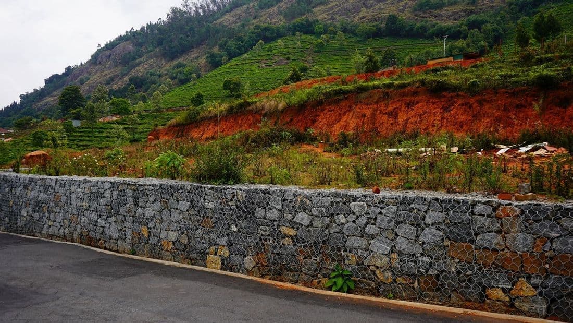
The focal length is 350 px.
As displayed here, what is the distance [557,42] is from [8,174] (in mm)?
27103

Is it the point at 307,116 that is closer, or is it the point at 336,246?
the point at 336,246

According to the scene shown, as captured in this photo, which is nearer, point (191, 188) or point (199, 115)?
point (191, 188)

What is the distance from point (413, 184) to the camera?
662 cm

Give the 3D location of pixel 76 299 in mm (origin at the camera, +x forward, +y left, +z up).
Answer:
(5715, 3408, -2236)

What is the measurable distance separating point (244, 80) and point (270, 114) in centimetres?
3859

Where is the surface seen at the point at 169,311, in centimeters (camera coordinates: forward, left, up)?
(523, 174, -223)

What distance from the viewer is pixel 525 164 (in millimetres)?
8727

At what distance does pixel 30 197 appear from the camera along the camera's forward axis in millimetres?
10766

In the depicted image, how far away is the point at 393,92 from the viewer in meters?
19.3

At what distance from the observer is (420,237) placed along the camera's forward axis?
207 inches

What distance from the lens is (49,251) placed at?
8.84m

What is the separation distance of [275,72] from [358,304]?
6114 cm

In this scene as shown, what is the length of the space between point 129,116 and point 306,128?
38.4m

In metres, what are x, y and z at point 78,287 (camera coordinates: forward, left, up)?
(6.25, 3.69, -2.24)

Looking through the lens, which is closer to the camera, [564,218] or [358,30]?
[564,218]

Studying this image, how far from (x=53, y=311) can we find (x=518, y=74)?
18.9 meters

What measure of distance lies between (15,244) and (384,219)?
10016 mm

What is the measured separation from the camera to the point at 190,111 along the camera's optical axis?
31.2 meters

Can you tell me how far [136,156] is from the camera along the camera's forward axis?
15.5 metres

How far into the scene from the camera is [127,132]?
4547 centimetres

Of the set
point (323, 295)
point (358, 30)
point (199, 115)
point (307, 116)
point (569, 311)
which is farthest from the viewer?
point (358, 30)

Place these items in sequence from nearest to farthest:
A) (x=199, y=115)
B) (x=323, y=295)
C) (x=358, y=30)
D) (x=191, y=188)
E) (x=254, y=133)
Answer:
(x=323, y=295)
(x=191, y=188)
(x=254, y=133)
(x=199, y=115)
(x=358, y=30)
